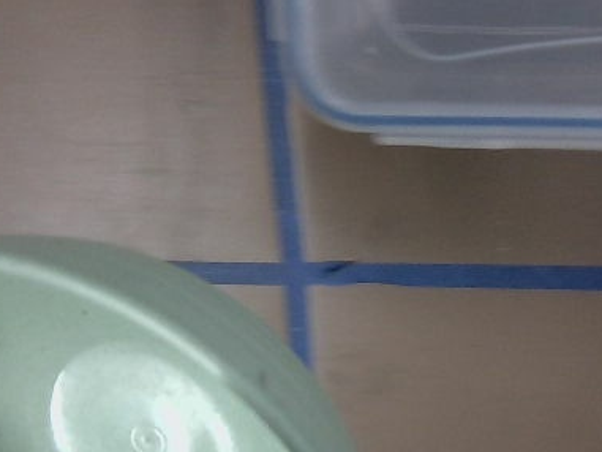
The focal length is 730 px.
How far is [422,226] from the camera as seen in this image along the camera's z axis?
28.1 cm

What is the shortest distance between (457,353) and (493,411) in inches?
1.21

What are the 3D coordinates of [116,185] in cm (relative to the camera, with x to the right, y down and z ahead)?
(-7.4, -1.6, 29.8)

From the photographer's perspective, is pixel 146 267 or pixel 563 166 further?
pixel 563 166

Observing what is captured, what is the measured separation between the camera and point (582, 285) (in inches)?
10.87

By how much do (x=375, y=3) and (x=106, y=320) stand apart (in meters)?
0.155

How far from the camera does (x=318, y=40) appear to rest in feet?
0.639

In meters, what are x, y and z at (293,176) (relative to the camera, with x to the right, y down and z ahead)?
(-0.003, -0.019, 0.284)

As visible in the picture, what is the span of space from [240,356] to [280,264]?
0.575 ft

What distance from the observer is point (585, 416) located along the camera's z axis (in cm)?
29.2

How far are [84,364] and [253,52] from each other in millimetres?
143

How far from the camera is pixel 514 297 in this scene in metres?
0.282

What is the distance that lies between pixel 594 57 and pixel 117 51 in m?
0.171

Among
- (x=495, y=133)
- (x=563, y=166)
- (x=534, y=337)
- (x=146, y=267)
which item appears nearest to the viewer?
(x=146, y=267)

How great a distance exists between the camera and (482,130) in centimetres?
19.0

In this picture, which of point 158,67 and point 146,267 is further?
point 158,67

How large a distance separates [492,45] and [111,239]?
0.549 ft

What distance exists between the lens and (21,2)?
28.2cm

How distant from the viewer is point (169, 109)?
284mm

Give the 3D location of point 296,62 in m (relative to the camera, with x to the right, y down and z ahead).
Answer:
(-0.001, -0.042, 0.193)

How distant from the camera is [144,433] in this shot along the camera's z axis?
17.7 cm

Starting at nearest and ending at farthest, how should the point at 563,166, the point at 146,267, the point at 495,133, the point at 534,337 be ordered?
the point at 146,267 < the point at 495,133 < the point at 563,166 < the point at 534,337

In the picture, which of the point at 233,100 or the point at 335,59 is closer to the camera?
the point at 335,59
